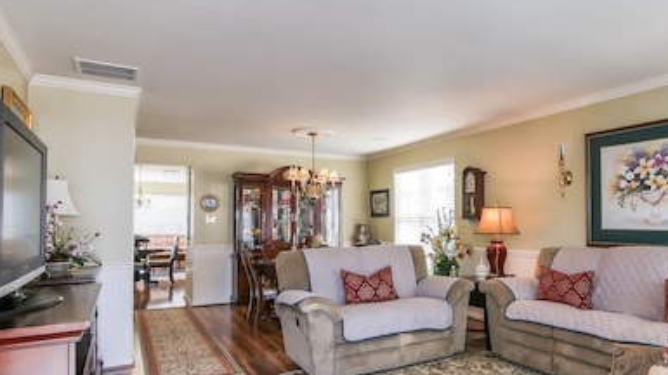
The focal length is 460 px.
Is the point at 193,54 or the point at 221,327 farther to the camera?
the point at 221,327

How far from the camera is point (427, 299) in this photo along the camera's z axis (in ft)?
12.8

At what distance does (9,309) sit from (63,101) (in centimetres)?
286

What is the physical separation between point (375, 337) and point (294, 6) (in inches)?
93.6

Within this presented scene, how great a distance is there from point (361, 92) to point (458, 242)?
239cm

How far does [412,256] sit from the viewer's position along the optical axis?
4474 mm

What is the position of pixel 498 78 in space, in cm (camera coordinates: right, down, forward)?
(140, -91, 371)

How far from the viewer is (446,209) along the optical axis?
6.22m

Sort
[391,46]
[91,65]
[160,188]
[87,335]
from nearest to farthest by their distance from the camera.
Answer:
1. [87,335]
2. [391,46]
3. [91,65]
4. [160,188]

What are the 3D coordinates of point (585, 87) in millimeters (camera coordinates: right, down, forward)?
(2253, -896, 3815)

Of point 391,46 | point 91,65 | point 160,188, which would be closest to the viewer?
point 391,46

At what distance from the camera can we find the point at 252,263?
5.93 metres

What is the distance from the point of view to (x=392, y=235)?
7.46 metres

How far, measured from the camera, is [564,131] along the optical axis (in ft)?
14.2

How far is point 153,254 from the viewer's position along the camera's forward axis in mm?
10902

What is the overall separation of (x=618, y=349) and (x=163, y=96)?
4285 millimetres

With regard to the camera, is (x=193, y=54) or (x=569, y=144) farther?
(x=569, y=144)

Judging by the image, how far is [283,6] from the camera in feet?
8.86

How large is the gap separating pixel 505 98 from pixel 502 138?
1.03 metres

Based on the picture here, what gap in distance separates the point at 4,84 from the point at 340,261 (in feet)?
8.60

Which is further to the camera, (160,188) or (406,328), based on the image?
(160,188)

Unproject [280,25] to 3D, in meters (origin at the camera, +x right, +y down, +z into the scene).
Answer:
(-0.29, -0.97, 2.94)

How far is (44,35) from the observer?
11.0ft
